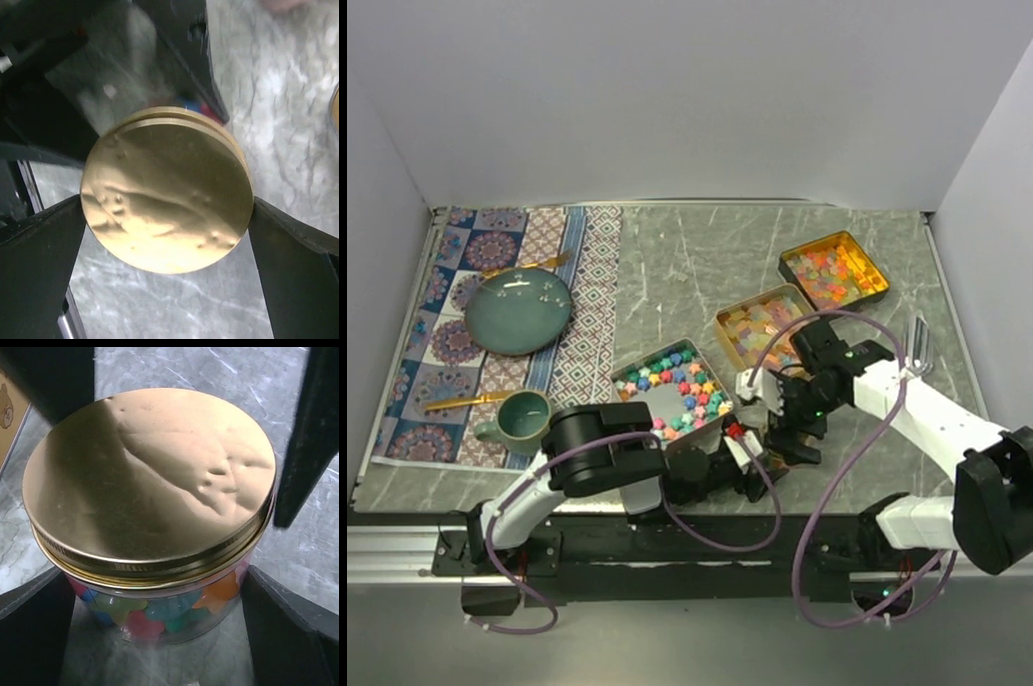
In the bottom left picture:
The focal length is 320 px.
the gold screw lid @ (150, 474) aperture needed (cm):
7.5
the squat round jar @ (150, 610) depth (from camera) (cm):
10.2
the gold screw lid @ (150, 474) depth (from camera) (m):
0.097
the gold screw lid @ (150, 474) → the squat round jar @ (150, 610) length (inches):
1.7
